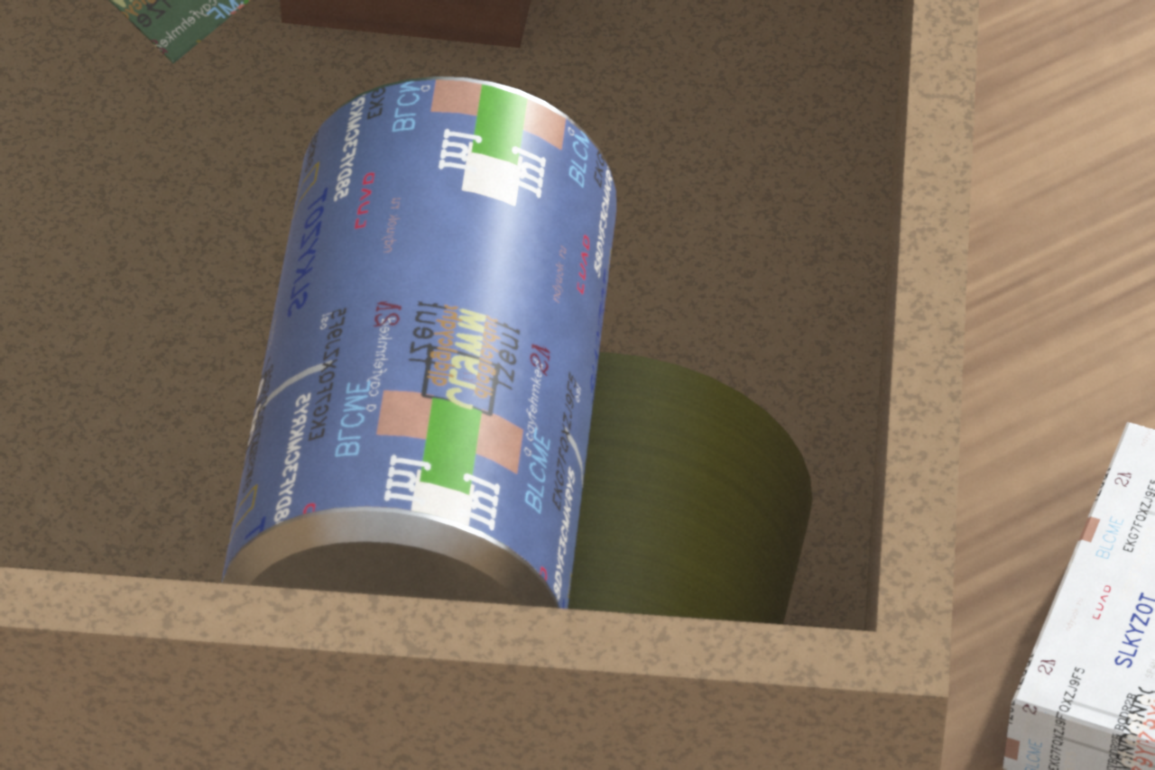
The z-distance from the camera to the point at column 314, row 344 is 77.8cm.
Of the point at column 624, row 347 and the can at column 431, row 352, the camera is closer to the can at column 431, row 352.
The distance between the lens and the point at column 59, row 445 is 94.6cm.
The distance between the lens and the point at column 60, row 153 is 100.9cm.
